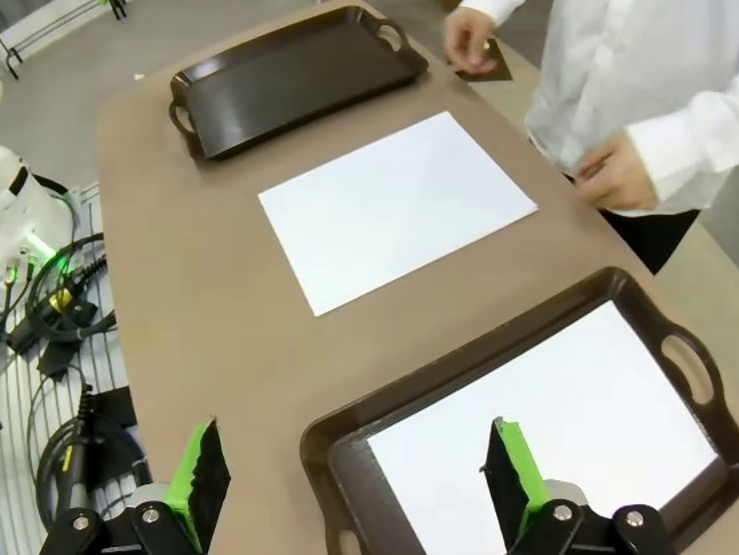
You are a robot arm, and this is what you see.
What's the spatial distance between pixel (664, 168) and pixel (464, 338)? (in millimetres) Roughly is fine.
273 mm.
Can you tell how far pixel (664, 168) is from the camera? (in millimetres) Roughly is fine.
410 mm.
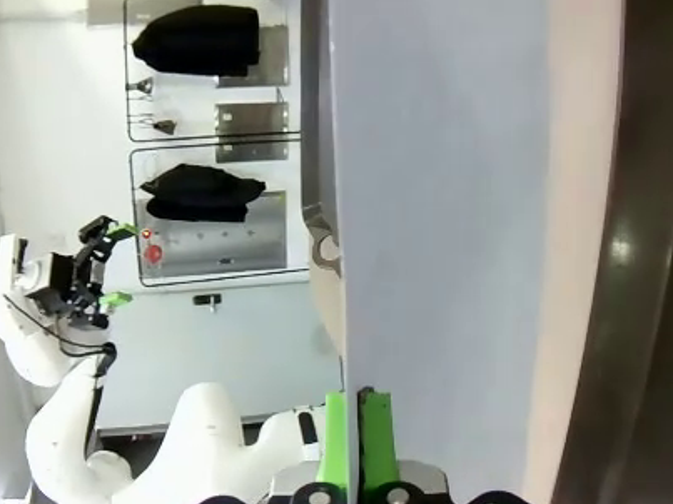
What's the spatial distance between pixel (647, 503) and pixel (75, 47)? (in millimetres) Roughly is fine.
4292 mm.
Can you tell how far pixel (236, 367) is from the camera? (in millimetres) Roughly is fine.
4921 mm.
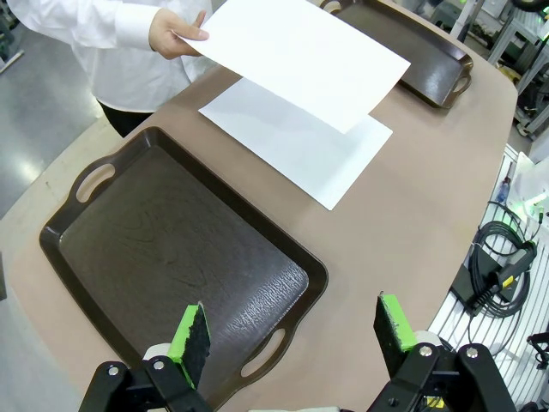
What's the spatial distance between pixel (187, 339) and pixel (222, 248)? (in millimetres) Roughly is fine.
339 mm.
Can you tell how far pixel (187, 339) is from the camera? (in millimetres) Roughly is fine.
108 mm.
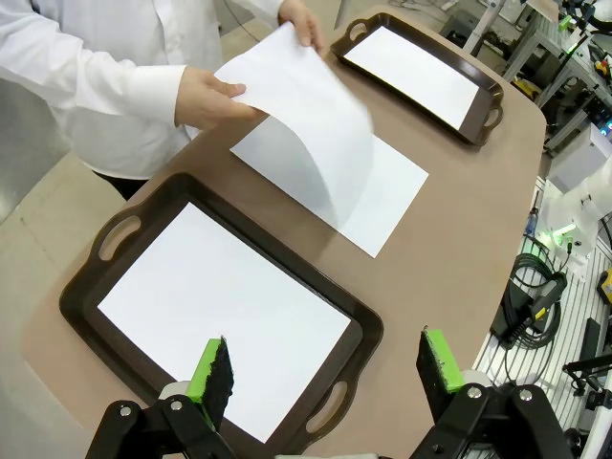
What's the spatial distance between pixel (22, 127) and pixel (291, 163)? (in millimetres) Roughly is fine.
1921 mm.
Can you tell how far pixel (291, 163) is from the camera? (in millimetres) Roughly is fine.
569 mm.
